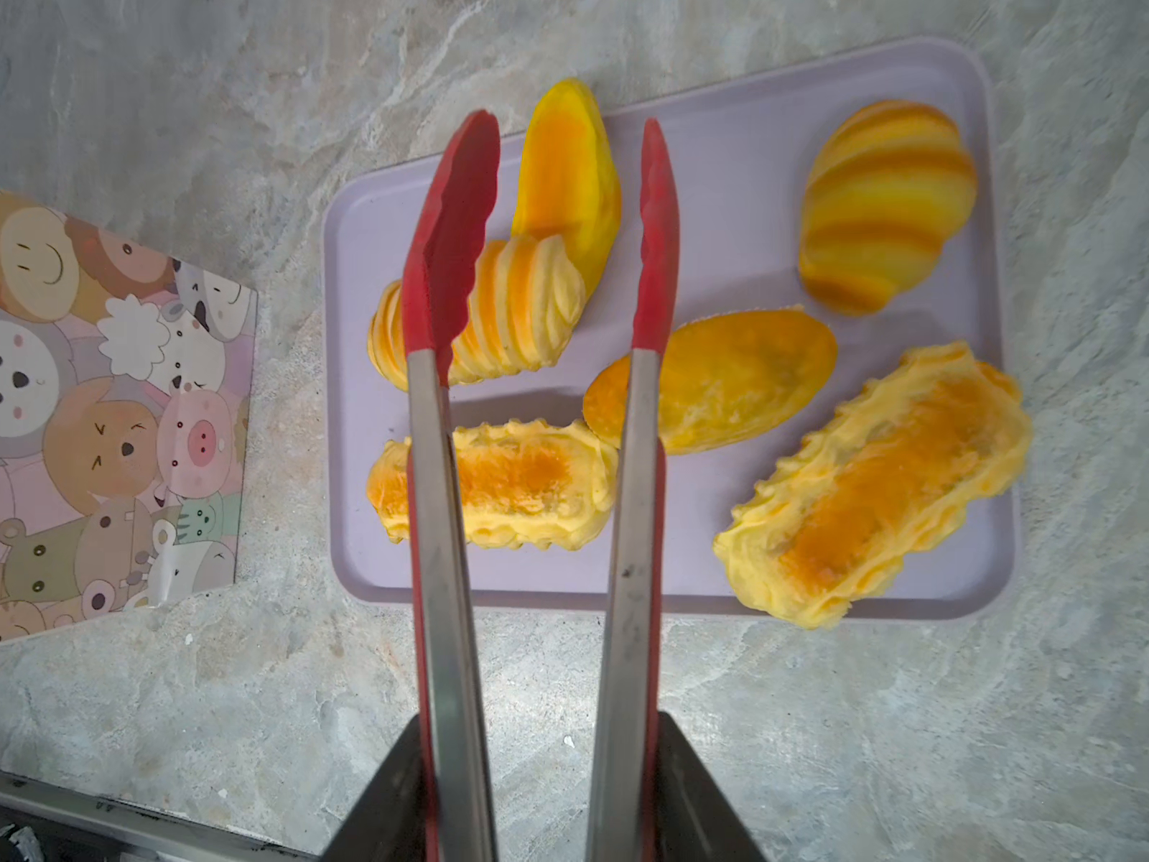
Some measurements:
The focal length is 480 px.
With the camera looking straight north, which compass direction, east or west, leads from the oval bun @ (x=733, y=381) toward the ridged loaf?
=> west
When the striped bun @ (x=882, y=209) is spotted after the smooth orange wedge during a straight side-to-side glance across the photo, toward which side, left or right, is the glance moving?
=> right
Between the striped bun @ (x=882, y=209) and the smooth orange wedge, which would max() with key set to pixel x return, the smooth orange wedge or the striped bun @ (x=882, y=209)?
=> the striped bun
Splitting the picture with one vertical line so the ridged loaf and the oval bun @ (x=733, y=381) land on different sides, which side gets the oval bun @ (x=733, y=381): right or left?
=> right
